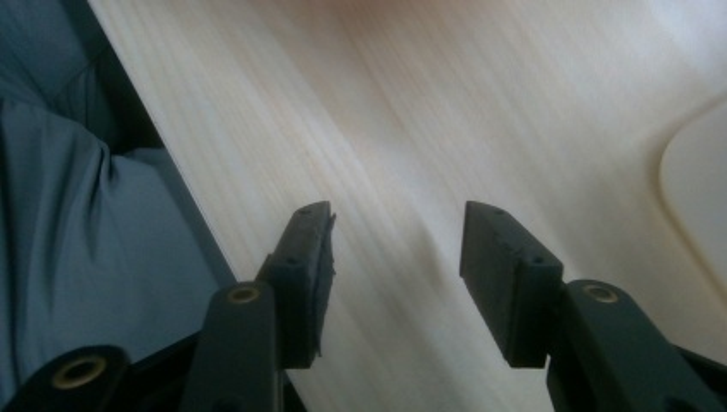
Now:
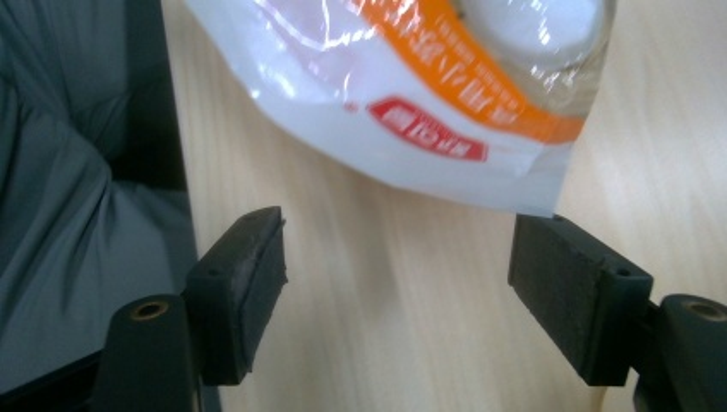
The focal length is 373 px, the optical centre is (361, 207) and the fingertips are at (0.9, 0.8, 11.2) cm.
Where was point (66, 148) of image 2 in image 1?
[48, 127]
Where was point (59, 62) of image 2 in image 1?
[14, 54]
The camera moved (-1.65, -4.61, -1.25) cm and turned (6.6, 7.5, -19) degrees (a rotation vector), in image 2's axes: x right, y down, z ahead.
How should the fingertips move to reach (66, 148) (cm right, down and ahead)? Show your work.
In image 1: (48, 127)
Lens distortion: small
Without the rotation = (48, 127) rotated by (-6.6, -7.5, 19) degrees = (11, 50)
Disparity in y = 50 − 148 = -98 px
Pixels from centre = 50 − 207 = -157 px
Depth = (focal length × move down − pixels from centre × move ahead) ÷ disparity = (373 × (-4.61) − (-157) × (-1.25)) ÷ (-98) = (-1719.53 − 196.25) ÷ (-98) = -1915.78 ÷ (-98) = 19.5 cm
Right of the camera ≈ -15.6 cm
Down from the camera ≈ -3.1 cm
Offset = (right, down, depth) − fingertips = (-15.6, -3.1, 19.5) − (0.9, 0.8, 11.2) = (-16.5, -3.9, 8.3) cm
If I closed now, would that point be between the fingertips? no
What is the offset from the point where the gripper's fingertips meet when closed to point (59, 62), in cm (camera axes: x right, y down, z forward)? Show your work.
In image 1: (14, 54)
Lens distortion: small
Without the rotation = (14, 54) rotated by (-6.6, -7.5, 19) degrees = (8, -32)
Disparity in y = -32 − 62 = -94 px
Pixels from centre = -32 − 207 = -239 px
Depth = (focal length × move down − pixels from centre × move ahead) ÷ disparity = (373 × (-4.61) − (-239) × (-1.25)) ÷ (-94) = (-1719.53 − 298.75) ÷ (-94) = -2018.28 ÷ (-94) = 21.5 cm
Right of the camera ≈ -17.6 cm
Down from the camera ≈ -8.4 cm
Offset = (right, down, depth) − fingertips = (-17.6, -8.4, 21.5) − (0.9, 0.8, 11.2) = (-18.5, -9.2, 10.3) cm
If I closed now, would that point be between the fingertips? no
